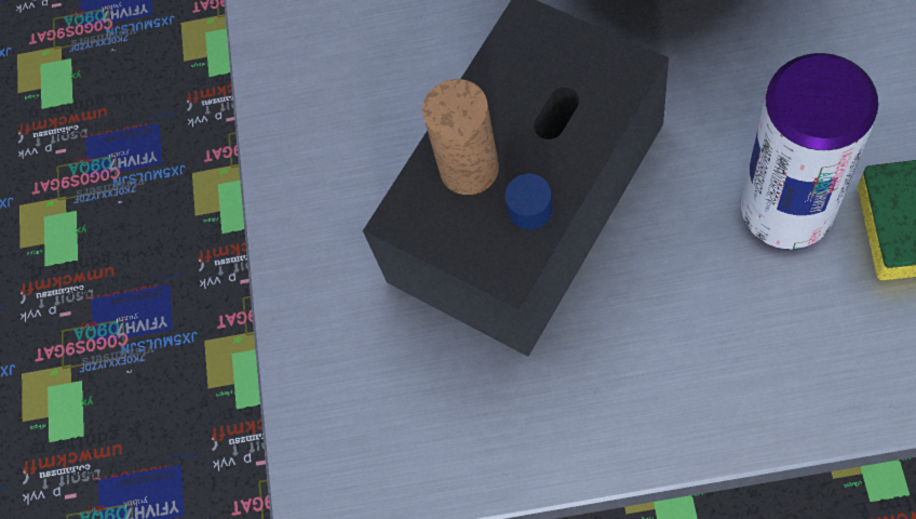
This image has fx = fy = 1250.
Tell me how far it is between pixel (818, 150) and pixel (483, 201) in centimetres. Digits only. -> 17.3
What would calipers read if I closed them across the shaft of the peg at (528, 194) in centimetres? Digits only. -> 2.4
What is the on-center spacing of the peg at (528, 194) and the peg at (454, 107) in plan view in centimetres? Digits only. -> 4.1
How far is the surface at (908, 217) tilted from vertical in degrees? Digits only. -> 90
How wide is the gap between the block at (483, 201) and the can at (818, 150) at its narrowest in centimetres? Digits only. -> 6.2
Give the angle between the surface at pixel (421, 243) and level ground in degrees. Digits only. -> 0
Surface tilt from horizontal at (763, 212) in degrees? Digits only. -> 90
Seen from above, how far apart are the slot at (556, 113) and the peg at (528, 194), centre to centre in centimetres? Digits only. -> 5.8
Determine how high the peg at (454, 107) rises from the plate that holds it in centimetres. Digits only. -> 6.7
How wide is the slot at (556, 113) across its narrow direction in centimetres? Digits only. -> 1.7
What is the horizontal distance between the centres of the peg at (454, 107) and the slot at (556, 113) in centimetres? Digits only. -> 5.6
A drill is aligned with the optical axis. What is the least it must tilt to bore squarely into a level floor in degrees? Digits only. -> 23
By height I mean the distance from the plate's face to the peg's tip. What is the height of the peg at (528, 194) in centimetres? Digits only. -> 1.8
